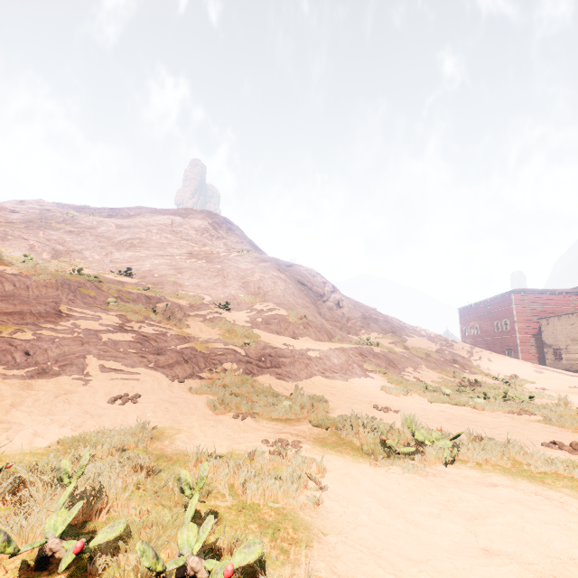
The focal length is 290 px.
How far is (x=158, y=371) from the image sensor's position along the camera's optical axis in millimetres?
7531

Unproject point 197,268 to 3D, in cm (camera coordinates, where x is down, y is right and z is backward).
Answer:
(-140, -631, -1991)

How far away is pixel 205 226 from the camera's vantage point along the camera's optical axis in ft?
120

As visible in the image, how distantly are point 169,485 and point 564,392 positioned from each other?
1849 centimetres

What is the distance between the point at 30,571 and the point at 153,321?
9.30 meters

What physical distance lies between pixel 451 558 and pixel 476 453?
2359 mm

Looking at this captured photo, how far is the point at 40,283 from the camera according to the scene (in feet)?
30.5

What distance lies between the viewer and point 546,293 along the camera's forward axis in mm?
39531

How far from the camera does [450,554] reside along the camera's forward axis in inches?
76.5

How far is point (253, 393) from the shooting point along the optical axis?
22.9ft

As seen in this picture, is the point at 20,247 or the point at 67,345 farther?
the point at 20,247

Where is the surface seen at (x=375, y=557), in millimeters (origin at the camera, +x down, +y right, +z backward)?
(1723, 553, -1854)

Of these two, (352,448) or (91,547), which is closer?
(91,547)

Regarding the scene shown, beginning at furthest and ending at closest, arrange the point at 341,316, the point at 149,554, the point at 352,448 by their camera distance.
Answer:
the point at 341,316 > the point at 352,448 > the point at 149,554

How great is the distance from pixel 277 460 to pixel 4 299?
9.27 meters

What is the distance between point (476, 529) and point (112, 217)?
40049 millimetres

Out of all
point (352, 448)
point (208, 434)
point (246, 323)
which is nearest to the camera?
point (352, 448)

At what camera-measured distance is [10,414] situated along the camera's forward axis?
4402 millimetres

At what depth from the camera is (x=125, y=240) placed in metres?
23.8

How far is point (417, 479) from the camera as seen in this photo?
3.11 meters

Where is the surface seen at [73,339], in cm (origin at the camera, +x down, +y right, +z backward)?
(130, -560, -752)

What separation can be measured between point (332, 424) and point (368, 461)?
5.26ft
